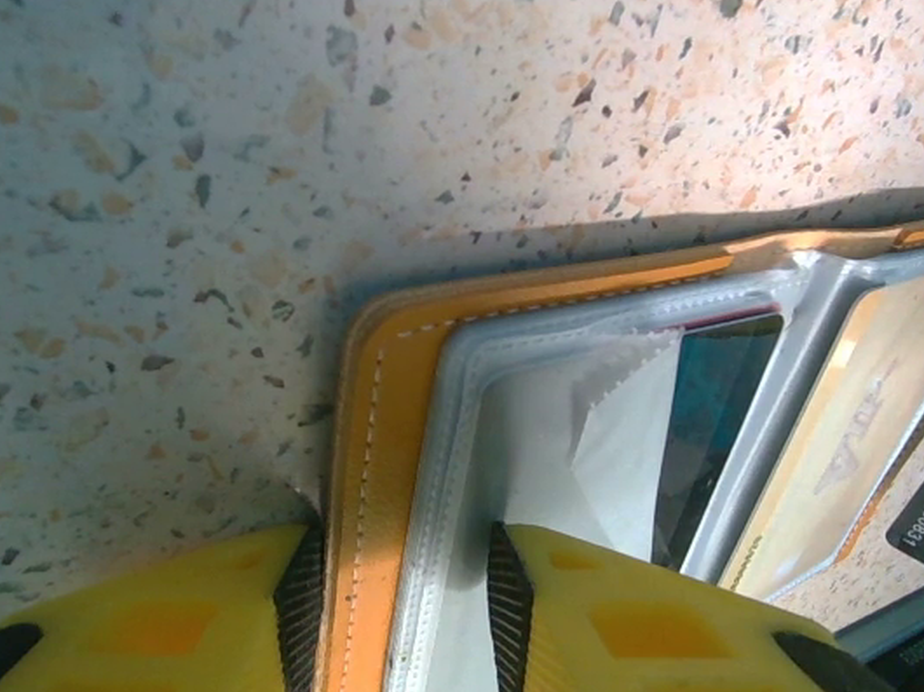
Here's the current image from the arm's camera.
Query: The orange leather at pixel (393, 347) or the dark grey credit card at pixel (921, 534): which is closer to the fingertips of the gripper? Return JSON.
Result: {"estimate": "orange leather"}
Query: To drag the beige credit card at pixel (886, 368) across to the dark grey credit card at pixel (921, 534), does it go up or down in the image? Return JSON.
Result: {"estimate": "down"}
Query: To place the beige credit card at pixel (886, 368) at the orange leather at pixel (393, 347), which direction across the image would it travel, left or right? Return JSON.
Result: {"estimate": "left"}
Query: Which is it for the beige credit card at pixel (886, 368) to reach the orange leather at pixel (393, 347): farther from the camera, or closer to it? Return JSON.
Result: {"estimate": "closer"}
